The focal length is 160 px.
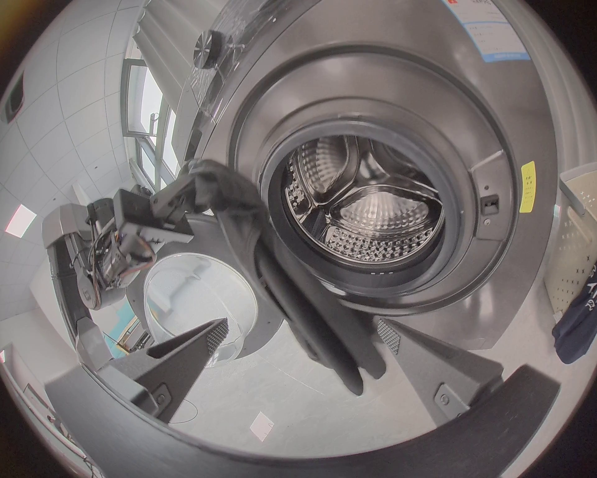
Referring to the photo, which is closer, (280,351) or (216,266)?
(216,266)

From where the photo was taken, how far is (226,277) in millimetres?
340

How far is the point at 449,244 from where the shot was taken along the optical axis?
6.29 inches

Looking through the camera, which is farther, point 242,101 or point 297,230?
point 297,230

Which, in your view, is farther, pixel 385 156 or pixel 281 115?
pixel 385 156

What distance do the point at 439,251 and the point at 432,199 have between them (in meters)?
0.30

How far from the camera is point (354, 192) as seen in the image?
493 millimetres

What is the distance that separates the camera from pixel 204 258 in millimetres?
320

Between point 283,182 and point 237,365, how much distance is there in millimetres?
919

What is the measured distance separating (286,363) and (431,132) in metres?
0.80

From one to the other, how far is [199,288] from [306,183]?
18.44 inches

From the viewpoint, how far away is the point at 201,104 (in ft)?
0.59

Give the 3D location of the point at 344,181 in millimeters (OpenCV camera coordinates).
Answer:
(143, -181, 482)

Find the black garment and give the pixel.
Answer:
(298, 292)

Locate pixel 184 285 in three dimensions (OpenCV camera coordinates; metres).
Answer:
(-0.264, 0.106, 0.317)

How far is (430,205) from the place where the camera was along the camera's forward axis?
0.39m

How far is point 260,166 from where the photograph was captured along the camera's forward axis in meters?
0.24

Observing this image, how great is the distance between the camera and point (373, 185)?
1.454 ft
